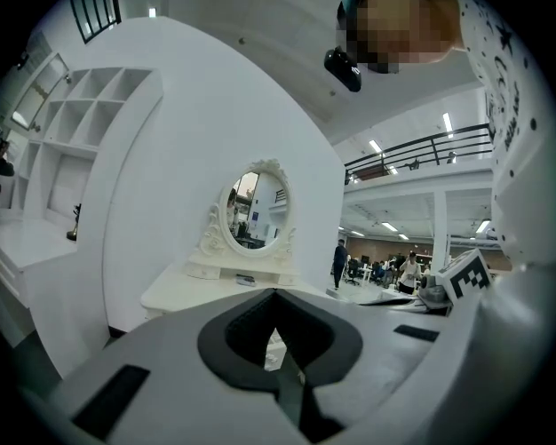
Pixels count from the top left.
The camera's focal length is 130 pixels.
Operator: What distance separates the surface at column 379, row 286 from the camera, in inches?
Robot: ~180.8 in
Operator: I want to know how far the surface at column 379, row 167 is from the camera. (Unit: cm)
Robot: ~290.5 cm
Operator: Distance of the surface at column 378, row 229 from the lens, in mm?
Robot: ~4979 mm
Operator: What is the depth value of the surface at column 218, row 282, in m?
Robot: ~0.641 m
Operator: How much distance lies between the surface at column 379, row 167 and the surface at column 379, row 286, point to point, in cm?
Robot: ~476.1 cm
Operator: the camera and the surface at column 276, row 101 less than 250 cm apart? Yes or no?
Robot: yes
